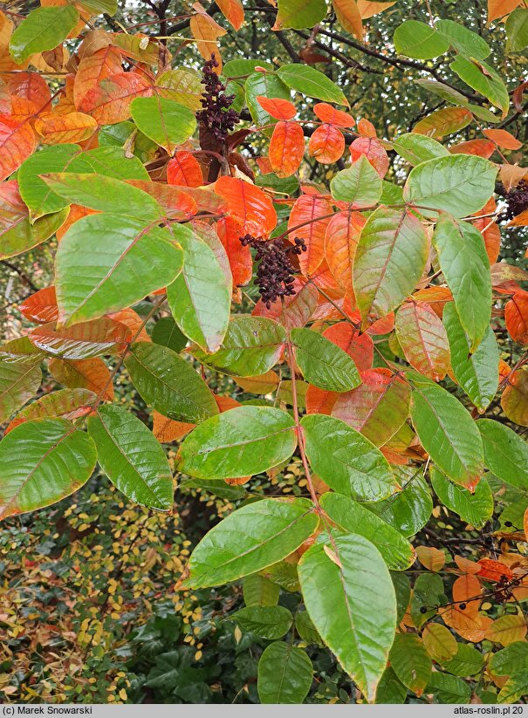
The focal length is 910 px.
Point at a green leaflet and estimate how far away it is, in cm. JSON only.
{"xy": [352, 605], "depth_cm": 48.4}
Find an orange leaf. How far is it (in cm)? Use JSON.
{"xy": [343, 246], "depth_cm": 64.4}
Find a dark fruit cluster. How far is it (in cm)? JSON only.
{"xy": [216, 104], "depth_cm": 71.1}
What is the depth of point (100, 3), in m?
0.741
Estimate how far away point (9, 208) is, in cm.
61.7
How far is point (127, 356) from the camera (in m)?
0.708
